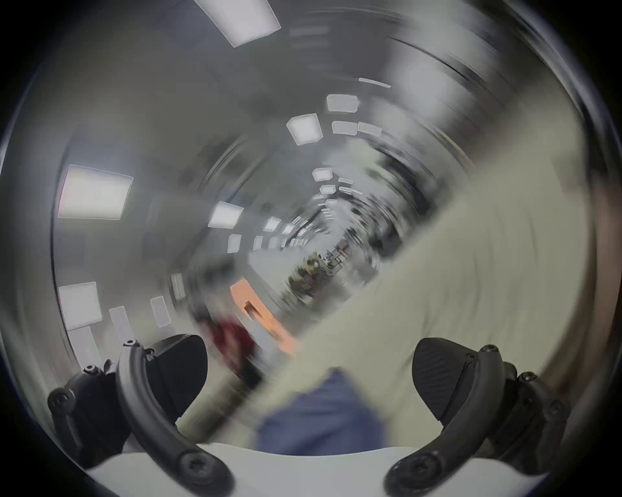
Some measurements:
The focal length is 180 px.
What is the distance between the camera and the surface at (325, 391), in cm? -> 43.4
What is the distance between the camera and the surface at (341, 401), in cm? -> 35.3
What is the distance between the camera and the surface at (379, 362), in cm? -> 42.4
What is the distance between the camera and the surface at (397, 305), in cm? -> 65.7
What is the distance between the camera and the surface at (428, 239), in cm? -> 99.6
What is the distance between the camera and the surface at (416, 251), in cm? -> 100.6
